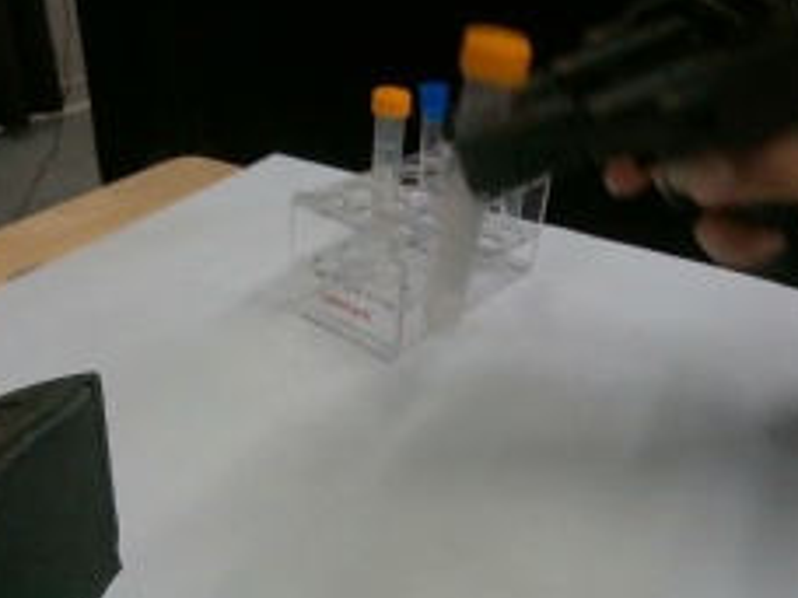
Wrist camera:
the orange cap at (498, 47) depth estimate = 23.7 centimetres.
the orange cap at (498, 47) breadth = 2.1 centimetres.
